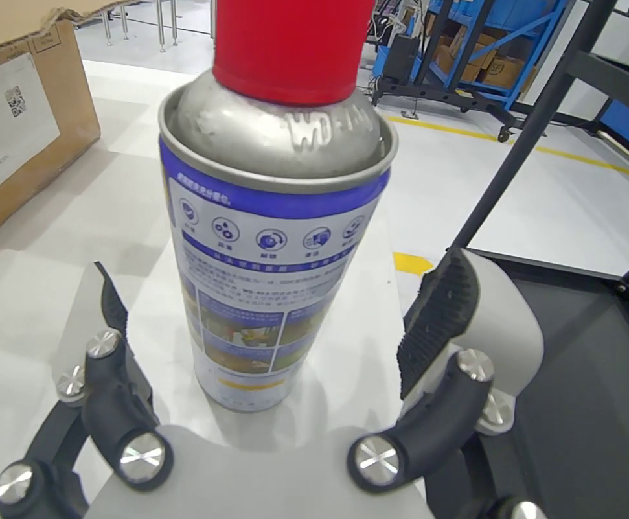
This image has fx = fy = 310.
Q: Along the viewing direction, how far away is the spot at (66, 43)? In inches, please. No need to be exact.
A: The spot at (66, 43) is at a depth of 9 inches.
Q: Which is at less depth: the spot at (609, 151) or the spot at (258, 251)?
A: When the spot at (609, 151) and the spot at (258, 251) are compared by distance to the camera, the closer is the spot at (258, 251).
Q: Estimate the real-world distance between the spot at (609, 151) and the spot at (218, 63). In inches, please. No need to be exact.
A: The straight-line distance between the spot at (609, 151) and the spot at (218, 63) is 139 inches.
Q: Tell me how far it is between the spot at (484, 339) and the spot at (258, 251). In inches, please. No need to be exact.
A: The spot at (258, 251) lies at a distance from the spot at (484, 339) of about 2 inches.
